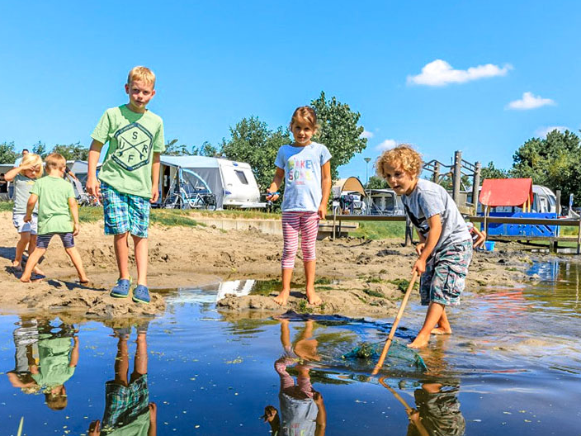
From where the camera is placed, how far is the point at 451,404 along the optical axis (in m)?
2.30

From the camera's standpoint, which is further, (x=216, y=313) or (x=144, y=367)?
(x=216, y=313)

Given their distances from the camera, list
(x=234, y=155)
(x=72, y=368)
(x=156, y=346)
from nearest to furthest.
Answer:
(x=72, y=368), (x=156, y=346), (x=234, y=155)

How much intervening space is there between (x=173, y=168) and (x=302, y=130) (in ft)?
65.5

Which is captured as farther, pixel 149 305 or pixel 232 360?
pixel 149 305

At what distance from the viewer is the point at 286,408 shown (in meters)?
2.20

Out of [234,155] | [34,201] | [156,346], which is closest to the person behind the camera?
[156,346]

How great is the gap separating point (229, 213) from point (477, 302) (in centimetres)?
1415

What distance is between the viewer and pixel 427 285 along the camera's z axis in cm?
420

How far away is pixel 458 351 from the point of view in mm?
3464

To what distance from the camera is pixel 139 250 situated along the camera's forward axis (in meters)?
4.74

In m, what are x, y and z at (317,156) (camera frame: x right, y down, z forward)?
(0.26, -0.59, 5.15)

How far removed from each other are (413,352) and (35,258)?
14.5ft

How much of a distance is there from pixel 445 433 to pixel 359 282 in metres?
4.47

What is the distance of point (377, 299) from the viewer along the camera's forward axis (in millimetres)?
5503

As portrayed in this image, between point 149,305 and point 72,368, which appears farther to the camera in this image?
point 149,305

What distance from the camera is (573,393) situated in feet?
8.26

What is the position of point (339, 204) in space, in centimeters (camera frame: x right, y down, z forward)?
(314, -87, 3406)

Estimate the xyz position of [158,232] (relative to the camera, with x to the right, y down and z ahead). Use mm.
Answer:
(-2759, 304, 11236)

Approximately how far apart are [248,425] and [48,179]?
4940 mm

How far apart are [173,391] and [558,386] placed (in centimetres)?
188

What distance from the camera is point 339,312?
16.1 feet

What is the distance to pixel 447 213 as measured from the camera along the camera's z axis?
4045 mm
